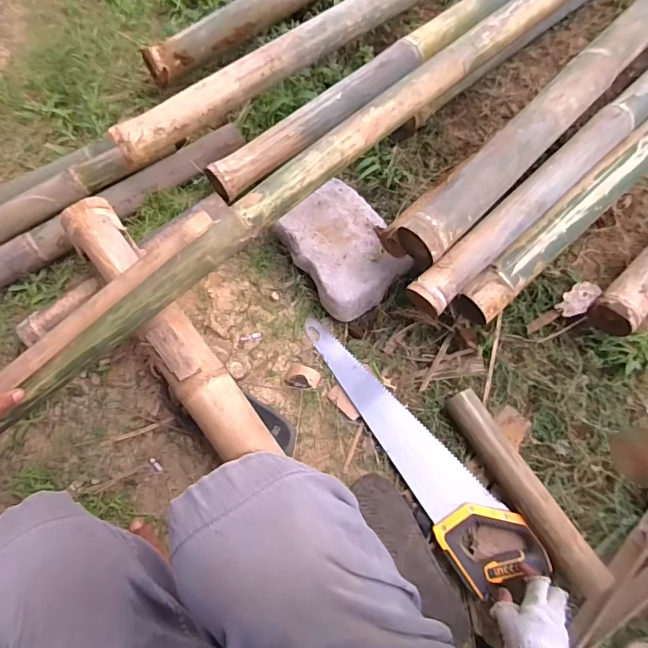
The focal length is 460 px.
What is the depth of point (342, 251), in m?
0.864
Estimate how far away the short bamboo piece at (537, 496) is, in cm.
74.2
